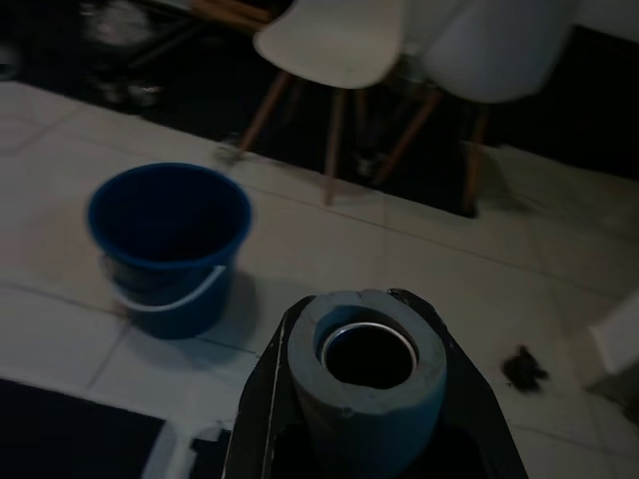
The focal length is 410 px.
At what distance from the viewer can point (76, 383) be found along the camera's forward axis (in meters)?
0.813

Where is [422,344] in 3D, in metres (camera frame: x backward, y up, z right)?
(-0.065, -0.017, 0.017)

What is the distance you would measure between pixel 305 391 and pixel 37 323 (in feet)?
3.367

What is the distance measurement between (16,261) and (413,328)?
1153mm

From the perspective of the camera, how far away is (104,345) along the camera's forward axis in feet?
2.875

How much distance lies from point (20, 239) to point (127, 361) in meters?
0.443

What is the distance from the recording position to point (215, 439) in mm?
788

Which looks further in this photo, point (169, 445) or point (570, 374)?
point (570, 374)

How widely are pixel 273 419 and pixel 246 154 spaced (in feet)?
4.795

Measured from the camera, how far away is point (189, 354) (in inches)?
35.58

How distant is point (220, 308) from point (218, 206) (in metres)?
0.242

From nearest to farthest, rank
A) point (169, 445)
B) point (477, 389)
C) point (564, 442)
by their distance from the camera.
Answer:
point (477, 389)
point (169, 445)
point (564, 442)

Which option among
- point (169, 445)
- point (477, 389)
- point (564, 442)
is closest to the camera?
point (477, 389)

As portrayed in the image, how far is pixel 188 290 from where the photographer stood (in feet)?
2.589

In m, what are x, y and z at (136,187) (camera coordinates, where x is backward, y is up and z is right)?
(-0.881, 0.110, -0.394)

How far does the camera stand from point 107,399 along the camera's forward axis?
2.636ft

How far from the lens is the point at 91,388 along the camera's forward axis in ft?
2.660

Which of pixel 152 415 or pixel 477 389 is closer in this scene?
pixel 477 389

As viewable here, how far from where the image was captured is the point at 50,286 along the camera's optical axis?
36.88 inches

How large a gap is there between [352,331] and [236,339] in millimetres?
926

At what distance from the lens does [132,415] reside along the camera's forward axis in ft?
2.597

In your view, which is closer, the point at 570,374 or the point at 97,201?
the point at 97,201

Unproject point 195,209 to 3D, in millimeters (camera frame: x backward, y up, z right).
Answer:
(-954, 67, -288)
